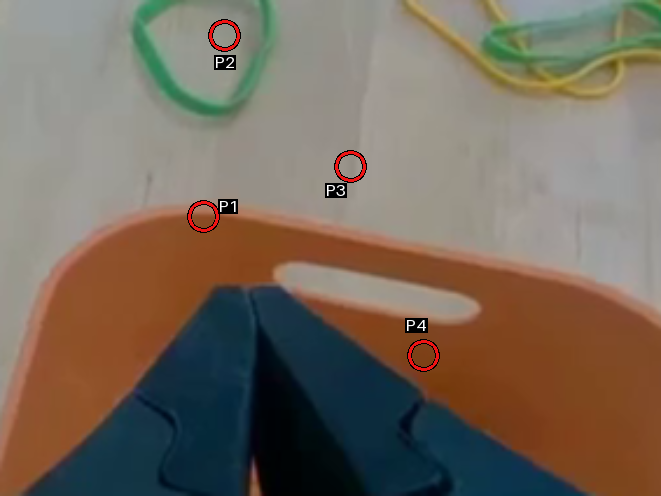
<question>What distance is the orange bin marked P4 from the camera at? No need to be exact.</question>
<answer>9 inches.</answer>
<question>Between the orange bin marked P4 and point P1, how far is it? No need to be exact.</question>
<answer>3 inches.</answer>
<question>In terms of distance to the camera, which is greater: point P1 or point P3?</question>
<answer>Point P3.</answer>
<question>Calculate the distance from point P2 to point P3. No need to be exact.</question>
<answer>3 inches.</answer>
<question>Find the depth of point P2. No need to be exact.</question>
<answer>12 inches.</answer>
